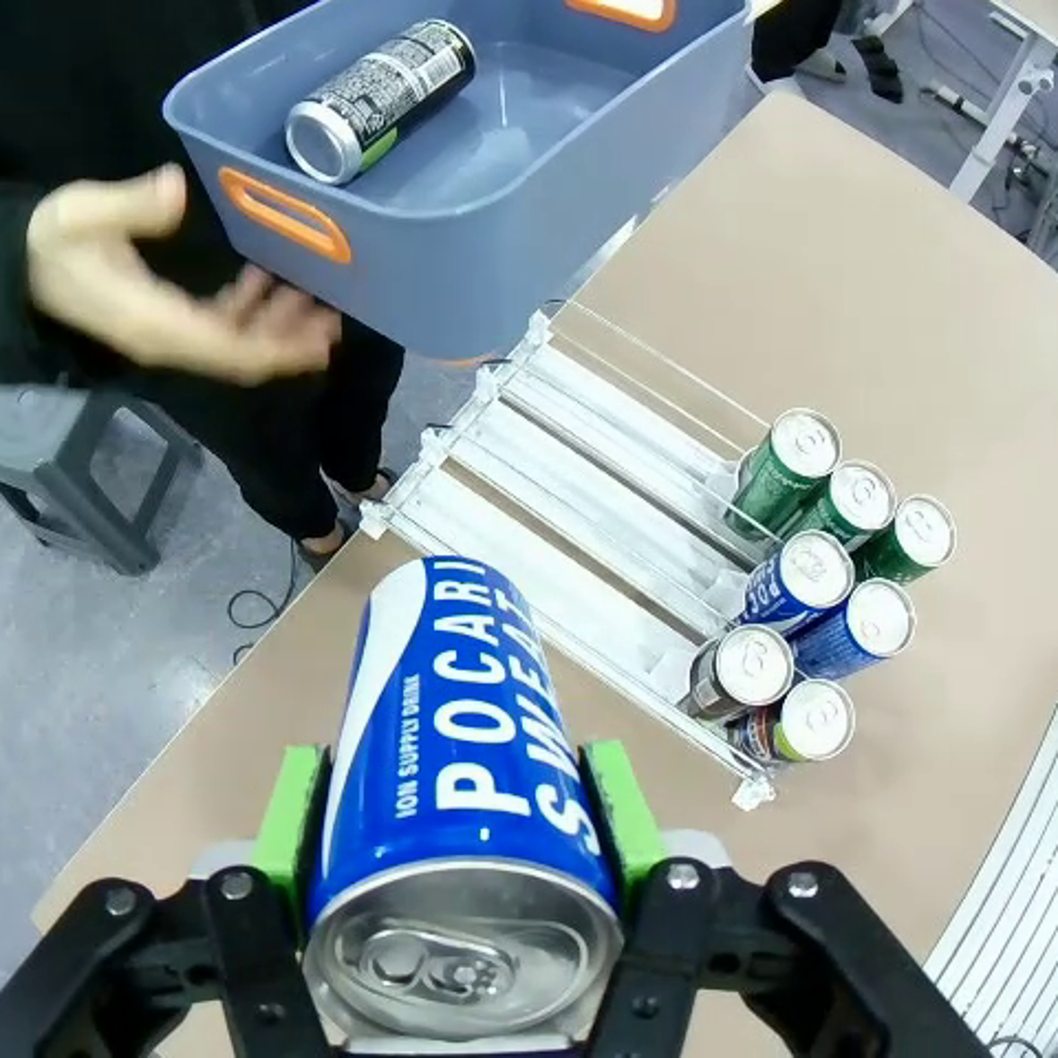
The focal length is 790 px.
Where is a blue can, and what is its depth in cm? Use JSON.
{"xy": [463, 924], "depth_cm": 11.0}
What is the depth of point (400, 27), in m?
0.416
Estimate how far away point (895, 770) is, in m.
0.560
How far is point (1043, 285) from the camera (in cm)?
72.8
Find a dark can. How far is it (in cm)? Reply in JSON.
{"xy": [360, 111], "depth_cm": 36.9}
